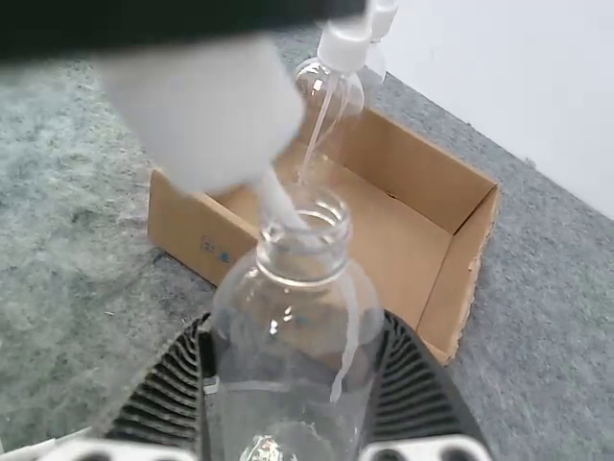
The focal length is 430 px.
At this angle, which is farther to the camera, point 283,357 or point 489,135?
point 489,135

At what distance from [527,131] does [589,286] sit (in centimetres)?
16.5

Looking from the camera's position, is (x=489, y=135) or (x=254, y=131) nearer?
(x=254, y=131)

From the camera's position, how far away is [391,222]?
30.7 centimetres

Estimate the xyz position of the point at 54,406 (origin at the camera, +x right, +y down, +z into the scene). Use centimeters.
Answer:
(-10.3, 6.9, 17.0)

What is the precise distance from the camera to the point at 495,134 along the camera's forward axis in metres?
0.444

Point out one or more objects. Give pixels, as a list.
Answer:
- clear open bottle (289, 327)

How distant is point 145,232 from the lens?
0.236 metres

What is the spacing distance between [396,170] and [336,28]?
137 millimetres

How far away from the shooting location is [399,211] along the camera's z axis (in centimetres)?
31.8

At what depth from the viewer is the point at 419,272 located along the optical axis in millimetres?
285

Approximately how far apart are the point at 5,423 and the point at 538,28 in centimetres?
45.5

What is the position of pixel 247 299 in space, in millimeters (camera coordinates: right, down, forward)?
(-18, 18, 112)

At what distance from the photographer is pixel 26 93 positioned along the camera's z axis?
0.274 metres

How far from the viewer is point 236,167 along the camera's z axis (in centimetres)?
7.7

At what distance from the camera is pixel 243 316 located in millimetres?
112

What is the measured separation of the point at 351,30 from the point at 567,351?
0.800 ft

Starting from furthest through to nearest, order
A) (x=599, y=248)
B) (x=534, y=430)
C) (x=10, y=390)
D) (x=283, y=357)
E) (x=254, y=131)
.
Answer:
1. (x=599, y=248)
2. (x=534, y=430)
3. (x=10, y=390)
4. (x=283, y=357)
5. (x=254, y=131)
